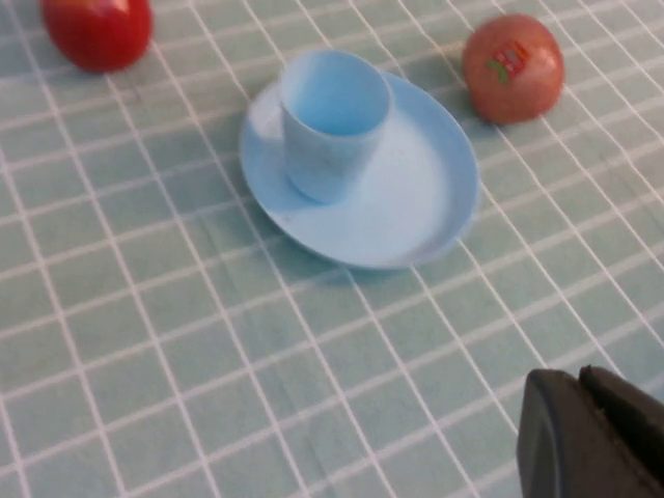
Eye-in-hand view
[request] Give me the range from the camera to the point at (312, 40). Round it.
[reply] about 57 cm
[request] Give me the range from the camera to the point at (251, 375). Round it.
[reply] about 41 cm
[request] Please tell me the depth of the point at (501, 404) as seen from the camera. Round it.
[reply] about 43 cm
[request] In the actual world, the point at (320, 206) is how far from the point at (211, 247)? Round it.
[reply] about 9 cm
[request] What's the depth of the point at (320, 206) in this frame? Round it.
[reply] about 48 cm
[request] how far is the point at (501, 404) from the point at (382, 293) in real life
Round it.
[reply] about 11 cm
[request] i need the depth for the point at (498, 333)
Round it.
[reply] about 45 cm
